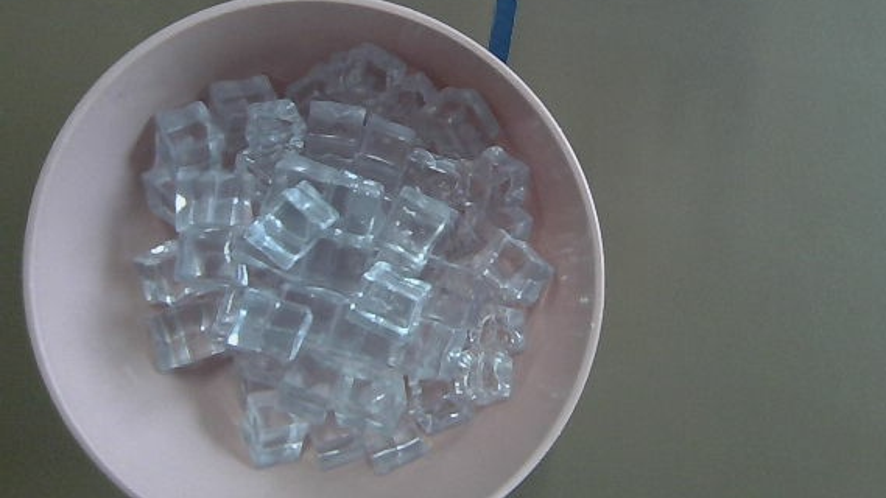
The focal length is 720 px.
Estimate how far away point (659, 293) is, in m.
0.348
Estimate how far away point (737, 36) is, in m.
0.343
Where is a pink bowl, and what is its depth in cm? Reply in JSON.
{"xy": [161, 433], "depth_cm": 28.2}
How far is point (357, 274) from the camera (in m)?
0.290
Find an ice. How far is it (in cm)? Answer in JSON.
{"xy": [285, 231], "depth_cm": 28.5}
